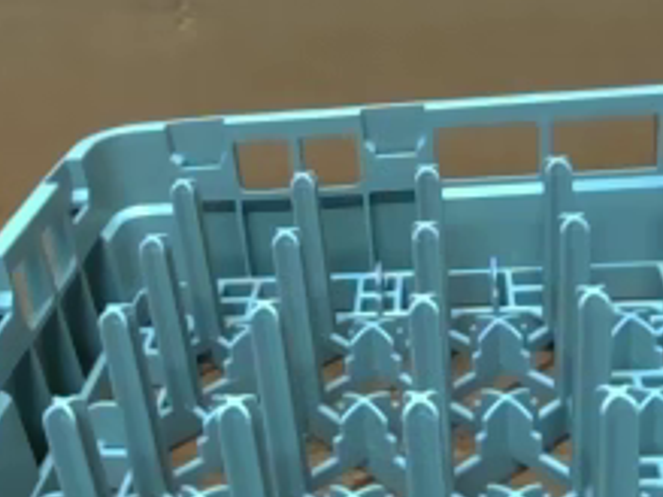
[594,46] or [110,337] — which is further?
[594,46]

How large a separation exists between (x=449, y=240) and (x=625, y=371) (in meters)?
0.102

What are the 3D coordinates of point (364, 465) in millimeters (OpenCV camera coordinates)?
(13, 84, 384)

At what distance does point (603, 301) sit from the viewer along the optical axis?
31.7 centimetres

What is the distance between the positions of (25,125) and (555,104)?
348 millimetres

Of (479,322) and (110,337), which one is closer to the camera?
(110,337)

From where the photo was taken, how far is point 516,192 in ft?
1.485

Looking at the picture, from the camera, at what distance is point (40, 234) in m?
0.397

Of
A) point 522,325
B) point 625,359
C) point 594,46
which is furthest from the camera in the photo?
point 594,46

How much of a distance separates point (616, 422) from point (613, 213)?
0.195 metres

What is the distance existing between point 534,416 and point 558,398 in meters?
0.012

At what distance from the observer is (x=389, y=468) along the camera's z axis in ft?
1.226

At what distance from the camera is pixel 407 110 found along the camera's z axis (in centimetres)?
44.6

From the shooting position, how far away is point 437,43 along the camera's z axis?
0.569 meters

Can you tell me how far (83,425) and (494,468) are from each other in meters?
0.153

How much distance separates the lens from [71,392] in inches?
16.14

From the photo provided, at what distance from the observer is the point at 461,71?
0.575 metres

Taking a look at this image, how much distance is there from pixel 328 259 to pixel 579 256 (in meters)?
0.129

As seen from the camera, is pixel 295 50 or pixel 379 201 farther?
pixel 295 50

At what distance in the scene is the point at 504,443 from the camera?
1.197 feet

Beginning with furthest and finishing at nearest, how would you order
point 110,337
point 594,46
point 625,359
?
point 594,46 > point 625,359 > point 110,337

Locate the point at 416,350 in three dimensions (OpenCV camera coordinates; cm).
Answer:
(3.1, 3.7, 36.2)

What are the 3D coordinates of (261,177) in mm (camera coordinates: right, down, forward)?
(-34, -34, 472)
